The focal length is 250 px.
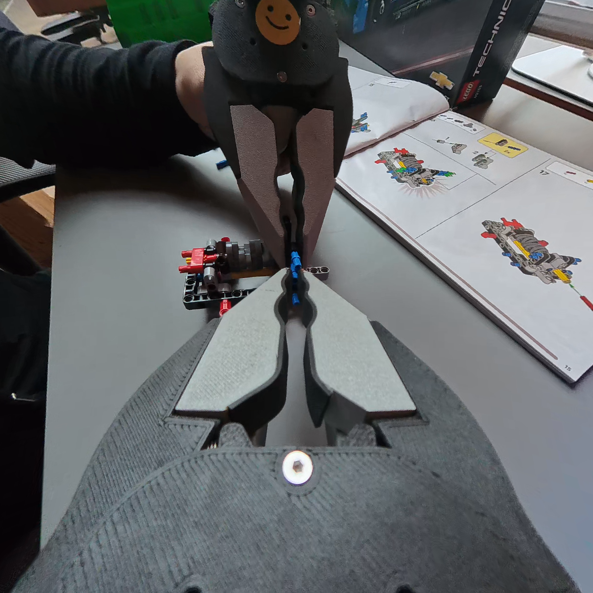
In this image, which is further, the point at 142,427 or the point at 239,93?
the point at 239,93

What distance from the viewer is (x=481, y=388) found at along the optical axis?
15.3cm

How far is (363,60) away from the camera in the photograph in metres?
0.410

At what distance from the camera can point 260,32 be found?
14.2cm

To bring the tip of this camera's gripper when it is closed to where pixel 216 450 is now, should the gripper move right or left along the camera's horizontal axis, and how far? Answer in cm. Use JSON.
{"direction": "left", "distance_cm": 1.7}

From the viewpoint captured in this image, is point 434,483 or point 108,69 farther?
point 108,69

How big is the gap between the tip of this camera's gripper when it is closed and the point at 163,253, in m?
0.148

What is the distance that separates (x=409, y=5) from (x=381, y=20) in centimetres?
6.1

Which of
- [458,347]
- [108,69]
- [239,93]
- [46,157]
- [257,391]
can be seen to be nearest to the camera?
[257,391]

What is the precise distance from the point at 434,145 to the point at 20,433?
0.487m

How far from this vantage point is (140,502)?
4.5 cm

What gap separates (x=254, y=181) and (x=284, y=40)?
3.16 inches

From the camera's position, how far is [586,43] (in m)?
0.250

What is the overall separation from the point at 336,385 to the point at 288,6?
206 mm

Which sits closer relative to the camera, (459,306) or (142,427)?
(142,427)

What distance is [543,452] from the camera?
135 mm

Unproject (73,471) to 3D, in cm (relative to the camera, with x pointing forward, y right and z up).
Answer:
(14.8, -13.3, -10.4)

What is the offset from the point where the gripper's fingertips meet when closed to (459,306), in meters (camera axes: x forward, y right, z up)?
(0.029, 0.119, -0.021)

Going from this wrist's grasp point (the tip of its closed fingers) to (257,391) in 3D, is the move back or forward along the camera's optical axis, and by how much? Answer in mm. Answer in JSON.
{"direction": "back", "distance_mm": 84}

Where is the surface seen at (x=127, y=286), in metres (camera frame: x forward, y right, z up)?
(0.215, -0.146, 0.009)

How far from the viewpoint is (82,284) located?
22.0 centimetres

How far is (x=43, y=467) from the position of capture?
0.150 m

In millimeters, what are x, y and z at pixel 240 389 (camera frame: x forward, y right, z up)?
(69, -16, -26)

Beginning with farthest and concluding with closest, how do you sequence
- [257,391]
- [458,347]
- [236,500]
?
[458,347] > [257,391] > [236,500]

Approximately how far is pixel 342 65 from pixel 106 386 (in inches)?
10.35

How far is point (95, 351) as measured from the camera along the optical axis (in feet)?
0.613

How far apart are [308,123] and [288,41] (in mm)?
43
